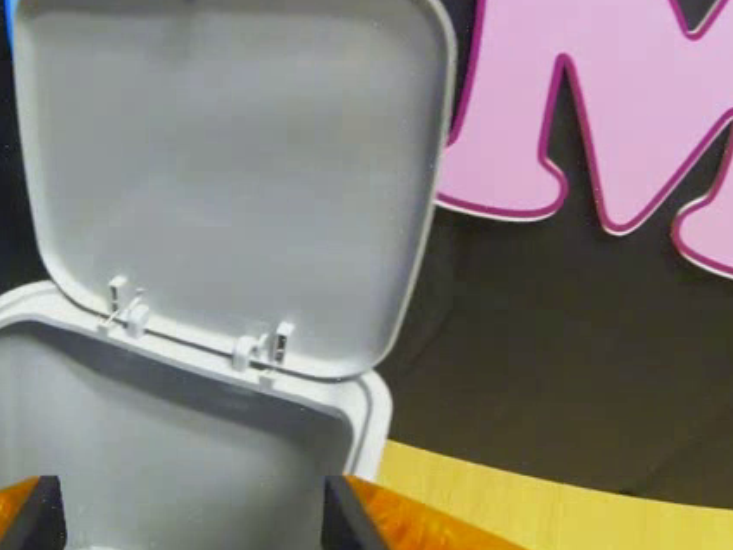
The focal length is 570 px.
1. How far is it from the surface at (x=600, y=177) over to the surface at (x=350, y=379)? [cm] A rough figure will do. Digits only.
28
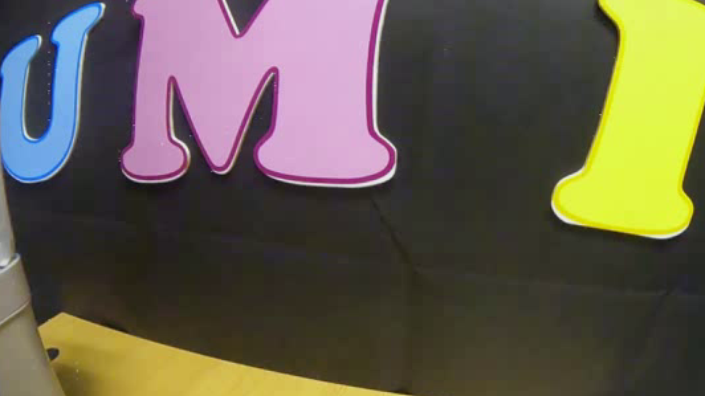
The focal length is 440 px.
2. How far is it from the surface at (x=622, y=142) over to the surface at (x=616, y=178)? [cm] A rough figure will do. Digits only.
4
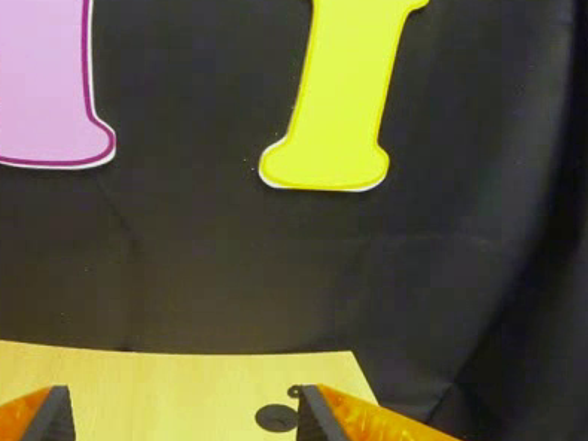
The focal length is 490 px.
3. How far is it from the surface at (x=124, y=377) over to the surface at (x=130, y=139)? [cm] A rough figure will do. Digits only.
38
